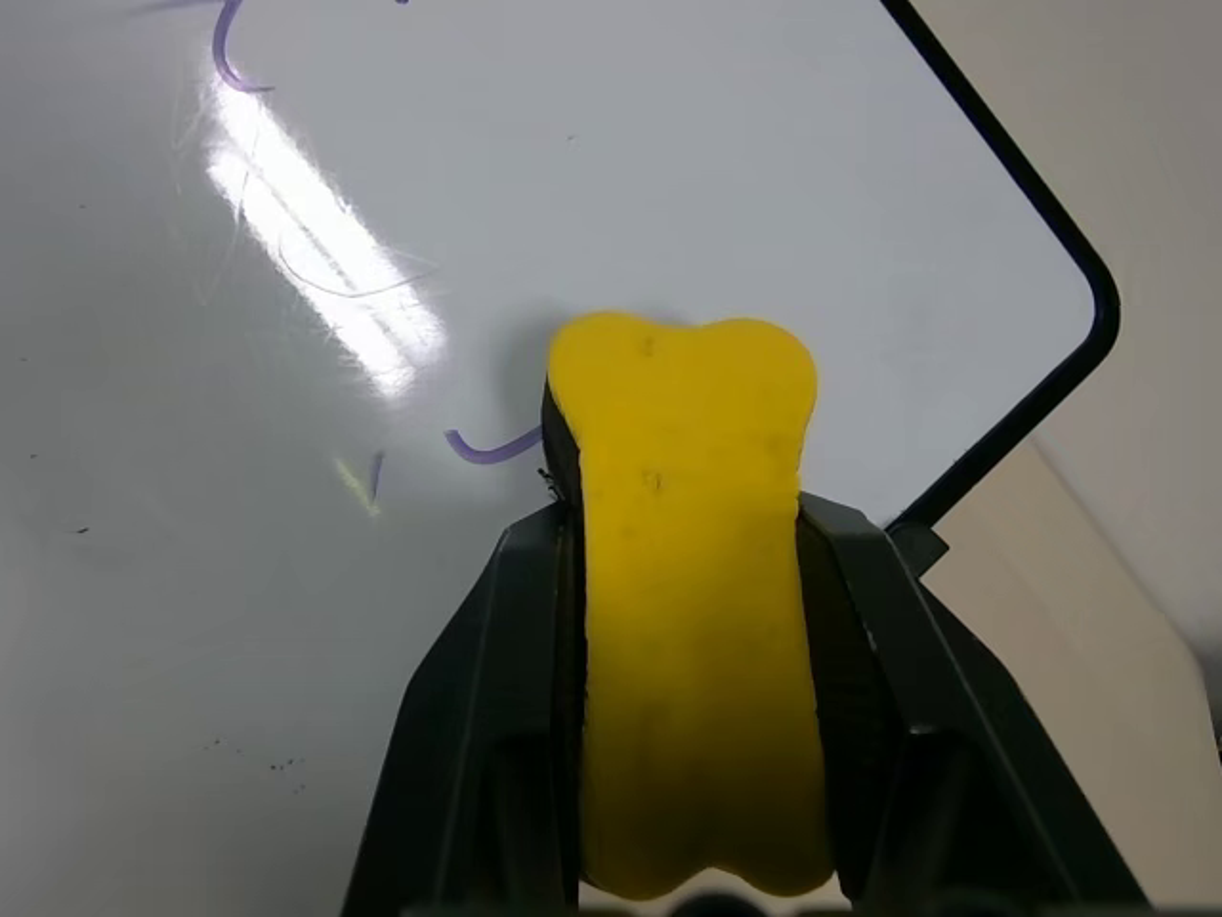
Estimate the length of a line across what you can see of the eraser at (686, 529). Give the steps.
True size ≈ 6.1 cm
Edges: (680, 326), (698, 873)
Apparent size = sqrt((698 - 680)^2 + (873 - 326)^2) = 547 px
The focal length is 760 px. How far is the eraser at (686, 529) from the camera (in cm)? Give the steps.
Depth = focal length * true size / apparent size = 760 * 6.1 / 547 = 8.5 cm
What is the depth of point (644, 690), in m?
0.08
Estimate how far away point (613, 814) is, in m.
0.07
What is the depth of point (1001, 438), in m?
0.12
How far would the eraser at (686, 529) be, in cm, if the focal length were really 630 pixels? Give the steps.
Depth = focal length * true size / apparent size = 630 * 6.1 / 547 = 7.0 cm
